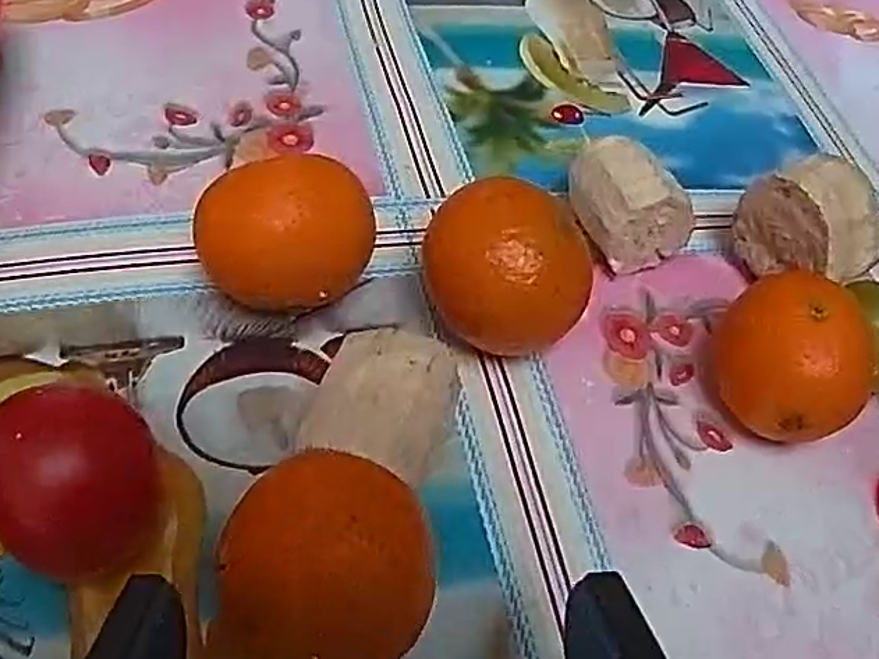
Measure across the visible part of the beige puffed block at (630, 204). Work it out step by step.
Physical size ≈ 3.3 cm
Edges: (589, 142), (666, 258)
Size in the image = √((666 - 589)² + (258 - 142)²) = 139 px
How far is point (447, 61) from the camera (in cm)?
23.4
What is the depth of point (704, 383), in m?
0.182
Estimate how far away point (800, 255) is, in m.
0.180
